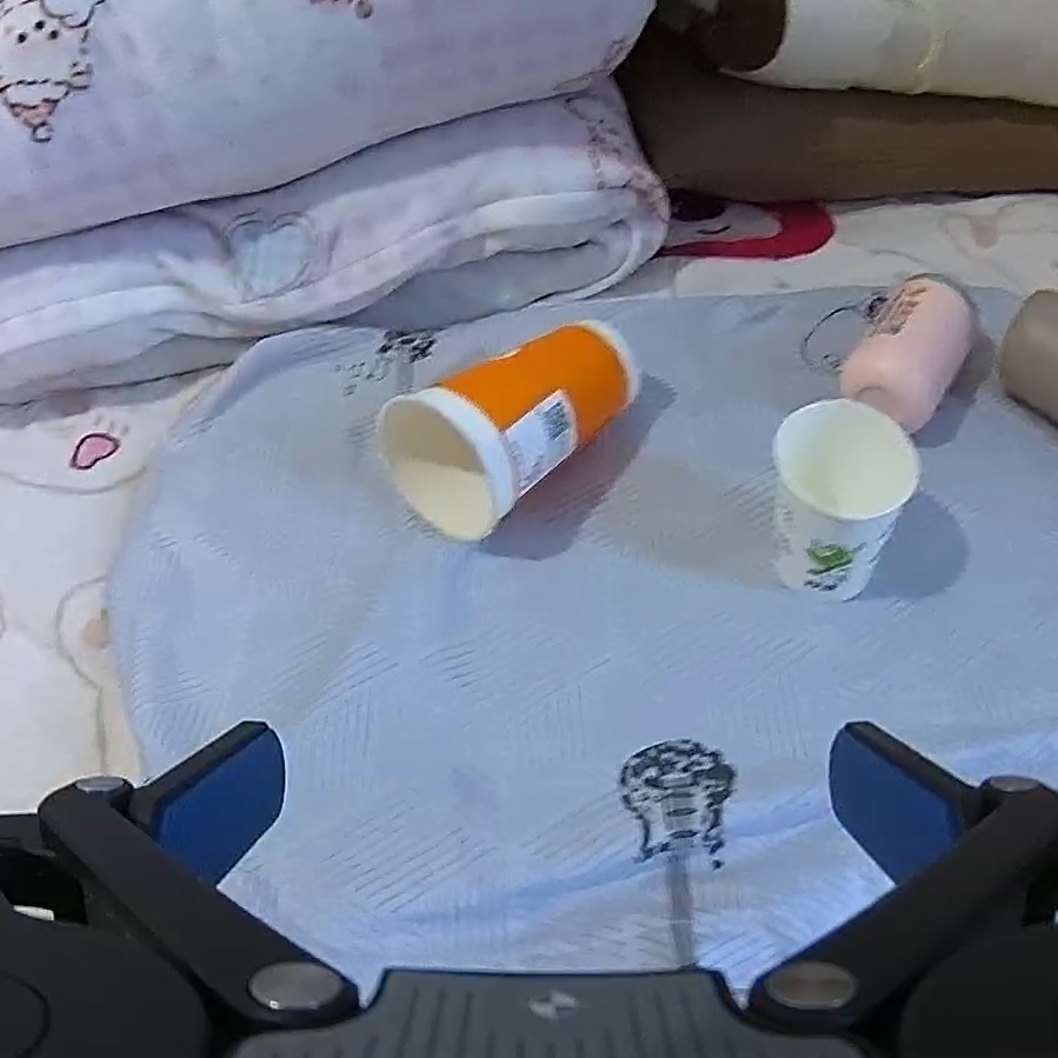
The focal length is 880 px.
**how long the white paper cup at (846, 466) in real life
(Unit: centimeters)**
9.6 centimetres.

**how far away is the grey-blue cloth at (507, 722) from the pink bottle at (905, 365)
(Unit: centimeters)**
29.1 centimetres.

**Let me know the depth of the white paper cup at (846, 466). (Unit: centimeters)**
38.1 centimetres.

